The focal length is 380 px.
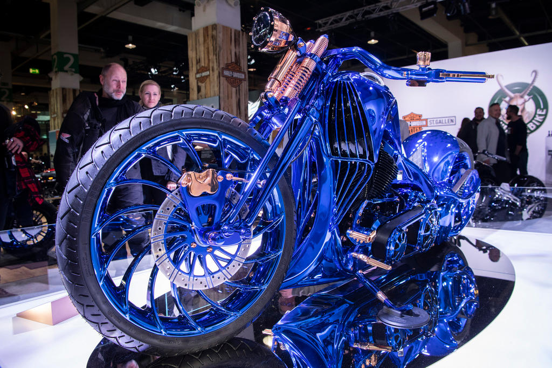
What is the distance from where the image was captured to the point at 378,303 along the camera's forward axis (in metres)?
1.95

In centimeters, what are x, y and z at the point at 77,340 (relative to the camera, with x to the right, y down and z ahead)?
(-86, 68, 164)

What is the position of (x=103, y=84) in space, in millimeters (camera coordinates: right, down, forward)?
(-1315, -755, 2877)

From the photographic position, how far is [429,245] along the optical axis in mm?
2453

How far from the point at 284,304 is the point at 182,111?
45.9 inches

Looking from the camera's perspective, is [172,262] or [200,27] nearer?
[172,262]

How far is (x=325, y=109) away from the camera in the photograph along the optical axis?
175 centimetres

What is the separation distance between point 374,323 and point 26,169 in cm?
326

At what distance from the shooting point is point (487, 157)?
6.09 metres

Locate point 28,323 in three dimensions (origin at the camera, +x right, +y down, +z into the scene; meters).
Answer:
(-1.22, 0.69, 1.87)

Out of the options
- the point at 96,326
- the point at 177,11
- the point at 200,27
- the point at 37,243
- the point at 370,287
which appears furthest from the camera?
the point at 177,11

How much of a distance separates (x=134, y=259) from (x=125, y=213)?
0.17m

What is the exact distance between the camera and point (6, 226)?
3465 mm

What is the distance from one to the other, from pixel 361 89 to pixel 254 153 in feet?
2.35

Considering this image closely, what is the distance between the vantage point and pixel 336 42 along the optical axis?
498 inches

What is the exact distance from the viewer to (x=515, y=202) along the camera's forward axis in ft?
14.1

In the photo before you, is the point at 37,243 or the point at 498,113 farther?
the point at 498,113

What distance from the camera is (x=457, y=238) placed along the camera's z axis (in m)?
3.45

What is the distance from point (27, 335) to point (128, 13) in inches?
374

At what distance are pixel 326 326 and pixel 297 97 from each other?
3.32 ft

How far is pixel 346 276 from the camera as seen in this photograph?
1871 mm

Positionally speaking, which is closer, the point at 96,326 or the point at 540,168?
the point at 96,326

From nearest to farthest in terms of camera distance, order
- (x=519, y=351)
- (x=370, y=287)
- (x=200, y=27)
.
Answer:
(x=519, y=351), (x=370, y=287), (x=200, y=27)
